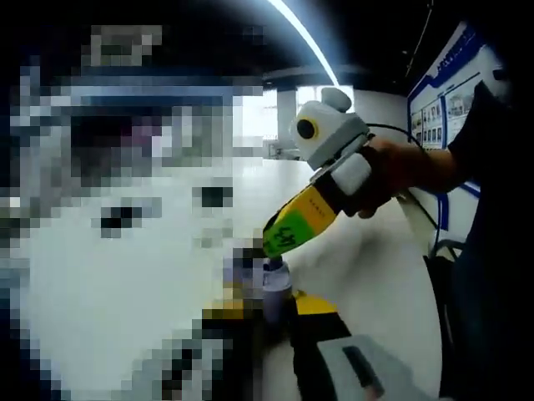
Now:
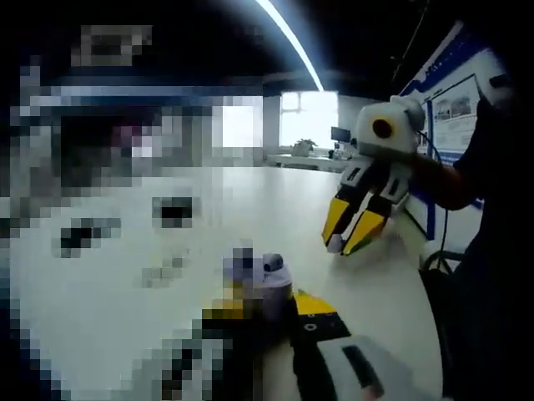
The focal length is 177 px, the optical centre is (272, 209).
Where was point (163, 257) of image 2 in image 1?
[213, 226]
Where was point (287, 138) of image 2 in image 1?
hidden
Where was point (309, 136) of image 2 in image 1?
hidden
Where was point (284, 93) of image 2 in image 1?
[299, 88]
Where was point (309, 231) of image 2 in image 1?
hidden
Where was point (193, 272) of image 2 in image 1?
[242, 234]
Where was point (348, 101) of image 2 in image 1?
[363, 95]
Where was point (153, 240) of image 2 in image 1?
[200, 215]
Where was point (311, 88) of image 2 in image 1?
[326, 82]
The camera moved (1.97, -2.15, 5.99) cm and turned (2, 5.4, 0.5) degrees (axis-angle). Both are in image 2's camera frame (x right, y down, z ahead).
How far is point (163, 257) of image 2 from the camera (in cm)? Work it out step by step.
In image 1: (213, 226)
Lens distortion: too large to triangulate
Estimated depth ≈ 16.4 cm
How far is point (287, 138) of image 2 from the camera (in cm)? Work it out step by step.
In image 1: hidden, so can't triangulate
Estimated depth ≈ 418.0 cm
